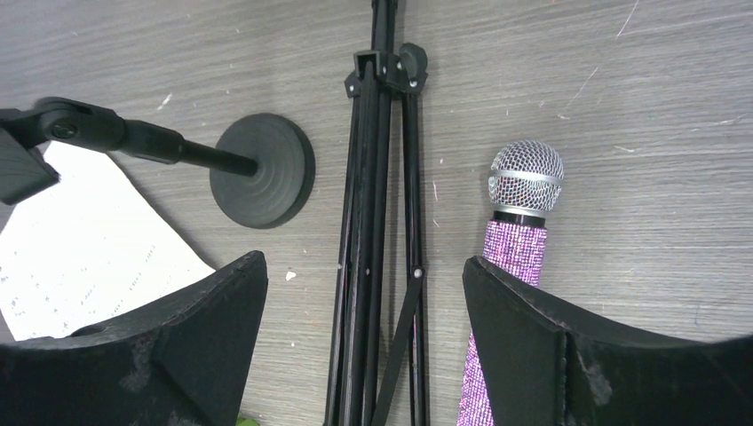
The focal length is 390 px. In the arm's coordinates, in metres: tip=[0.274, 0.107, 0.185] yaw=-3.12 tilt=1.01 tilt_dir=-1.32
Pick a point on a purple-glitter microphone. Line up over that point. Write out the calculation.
Purple-glitter microphone: at (527, 175)
Spot straight below the gripper: (437, 259)
Offset right in the picture ≈ 0.066 m
Offset up in the picture ≈ 0.055 m
Picture right, in the arm's axes = (cos(yaw), sin(yaw)) = (cos(-3.12), sin(-3.12)) = (-1.000, -0.022)
Picture up, in the arm's axes = (-sin(yaw), cos(yaw)) = (0.022, -1.000)
Move = offset right × picture right + offset up × picture up = 0.066 × (-1.000, -0.022) + 0.055 × (0.022, -1.000) = (-0.065, -0.056) m
Target = tip + move = (0.274, 0.107) + (-0.065, -0.056) = (0.209, 0.051) m
Distance to move = √((-0.065)² + (-0.056)²) = 0.086 m
Lined up before moving (within 0.02 m)? 0.086 ≥ 0.02, so no
